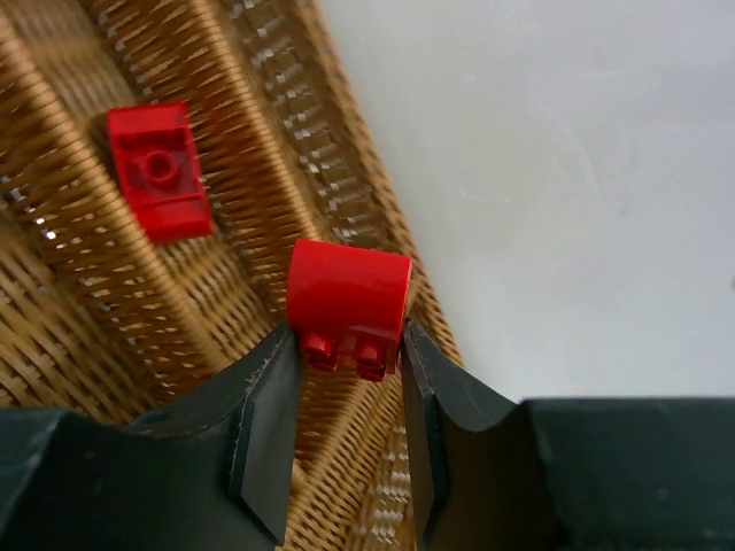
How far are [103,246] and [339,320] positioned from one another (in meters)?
0.091

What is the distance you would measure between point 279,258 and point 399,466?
19.0cm

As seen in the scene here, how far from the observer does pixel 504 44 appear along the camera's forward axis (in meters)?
0.328

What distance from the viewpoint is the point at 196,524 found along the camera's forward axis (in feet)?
0.202

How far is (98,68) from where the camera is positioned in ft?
0.658

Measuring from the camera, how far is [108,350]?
0.184 meters

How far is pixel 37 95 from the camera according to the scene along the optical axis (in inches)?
5.02

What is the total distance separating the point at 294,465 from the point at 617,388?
401 mm

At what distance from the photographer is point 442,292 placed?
18.51 inches

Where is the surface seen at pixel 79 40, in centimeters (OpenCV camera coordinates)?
(-12.8, -10.3, 19.5)

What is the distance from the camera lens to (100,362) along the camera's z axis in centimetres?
18.1

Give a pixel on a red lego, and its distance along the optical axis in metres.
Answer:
(348,293), 0.119 metres

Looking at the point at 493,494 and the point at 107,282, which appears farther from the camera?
the point at 107,282

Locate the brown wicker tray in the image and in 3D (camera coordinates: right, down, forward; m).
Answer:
(69, 333), at (-0.117, 0.022, 0.173)

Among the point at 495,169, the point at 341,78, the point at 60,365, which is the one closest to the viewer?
the point at 60,365

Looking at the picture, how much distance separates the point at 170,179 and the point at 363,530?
25.0cm

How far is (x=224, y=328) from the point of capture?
24.0cm

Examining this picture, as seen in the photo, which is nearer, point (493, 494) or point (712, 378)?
point (493, 494)

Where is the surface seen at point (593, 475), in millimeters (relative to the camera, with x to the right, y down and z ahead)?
(15, 14, 31)
